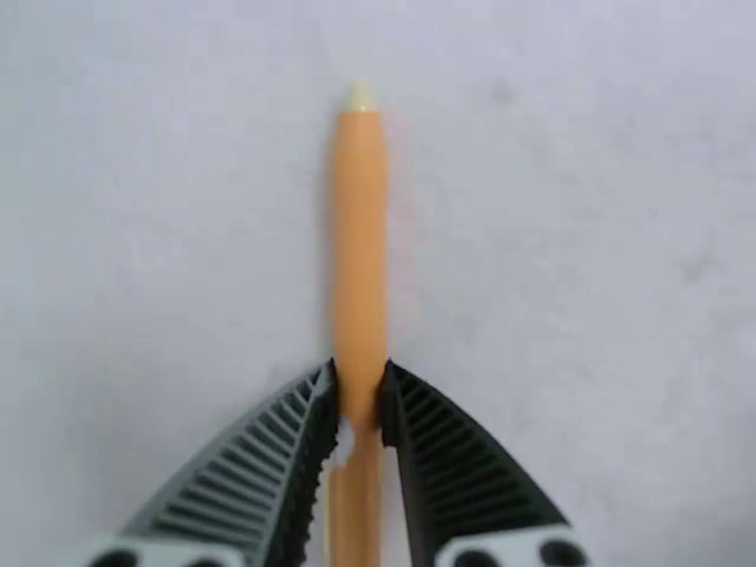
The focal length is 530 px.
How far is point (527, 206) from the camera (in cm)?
12.6
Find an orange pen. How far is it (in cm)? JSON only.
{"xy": [357, 225], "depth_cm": 12.9}
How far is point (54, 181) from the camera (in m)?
0.132
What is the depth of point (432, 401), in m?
0.115
